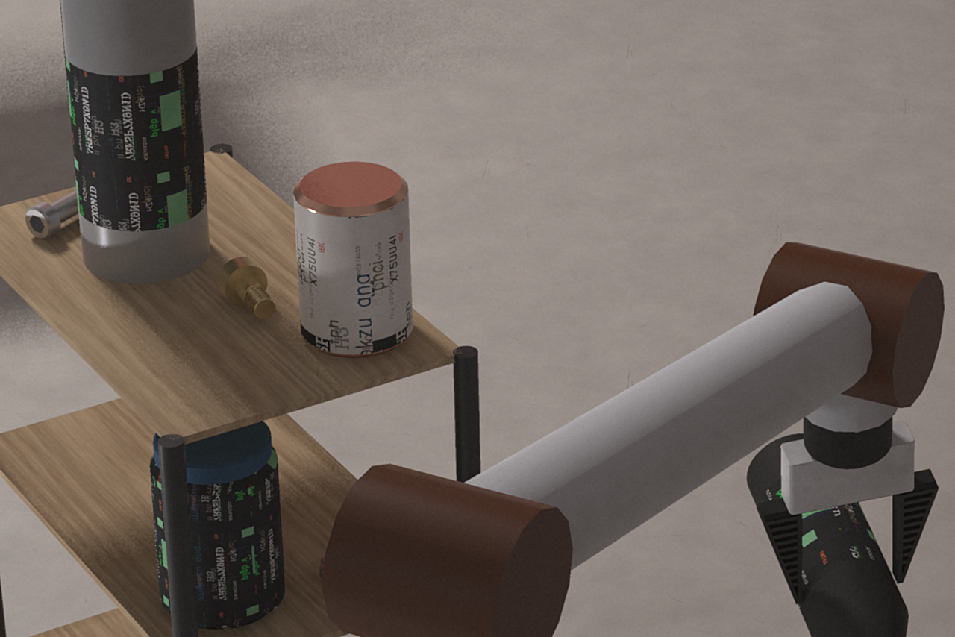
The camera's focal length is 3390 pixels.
So how far away from us is the bolt at pixel (246, 286) in this picture?
Approximately 225 cm
How far is the can at pixel (354, 259) away from the jar at pixel (228, 526)?
Approximately 20 cm
Please tell me the depth of the jar at pixel (228, 526) as seen from the camera.
Approximately 222 cm
